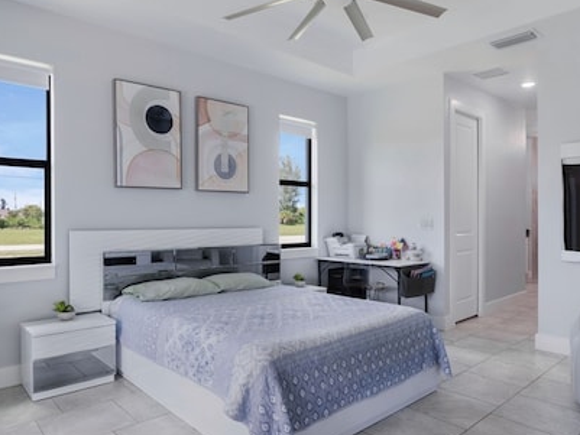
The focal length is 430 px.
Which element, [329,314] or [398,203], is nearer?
[329,314]

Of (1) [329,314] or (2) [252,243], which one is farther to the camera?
(2) [252,243]

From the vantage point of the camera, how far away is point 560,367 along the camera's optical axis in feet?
11.5

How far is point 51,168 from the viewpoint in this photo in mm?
3474

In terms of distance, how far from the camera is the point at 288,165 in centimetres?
522

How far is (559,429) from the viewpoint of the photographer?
2.50 metres

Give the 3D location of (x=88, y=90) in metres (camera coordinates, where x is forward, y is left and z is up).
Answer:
(3.58, 1.66, 1.05)

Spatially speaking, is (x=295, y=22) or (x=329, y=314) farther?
(x=295, y=22)

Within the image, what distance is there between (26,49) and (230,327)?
261cm

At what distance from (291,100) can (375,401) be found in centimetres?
355

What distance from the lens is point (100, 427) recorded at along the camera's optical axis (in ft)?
8.51

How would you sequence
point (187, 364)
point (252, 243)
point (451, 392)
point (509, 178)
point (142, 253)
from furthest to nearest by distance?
point (509, 178), point (252, 243), point (142, 253), point (451, 392), point (187, 364)

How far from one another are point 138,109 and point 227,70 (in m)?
1.12

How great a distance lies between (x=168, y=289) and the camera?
3.48 m

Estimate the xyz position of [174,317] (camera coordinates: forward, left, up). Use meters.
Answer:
(2.88, 0.77, -0.67)

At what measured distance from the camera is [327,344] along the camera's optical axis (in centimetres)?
238

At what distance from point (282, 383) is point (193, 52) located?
130 inches

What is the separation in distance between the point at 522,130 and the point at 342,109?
110 inches

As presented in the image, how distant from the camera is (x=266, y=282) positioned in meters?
4.19

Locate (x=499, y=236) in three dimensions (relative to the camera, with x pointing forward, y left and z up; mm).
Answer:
(5784, -2833, -255)

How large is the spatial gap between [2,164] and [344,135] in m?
3.85

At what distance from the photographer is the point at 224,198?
14.7 ft

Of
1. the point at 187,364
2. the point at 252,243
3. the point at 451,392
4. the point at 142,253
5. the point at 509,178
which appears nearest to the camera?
the point at 187,364
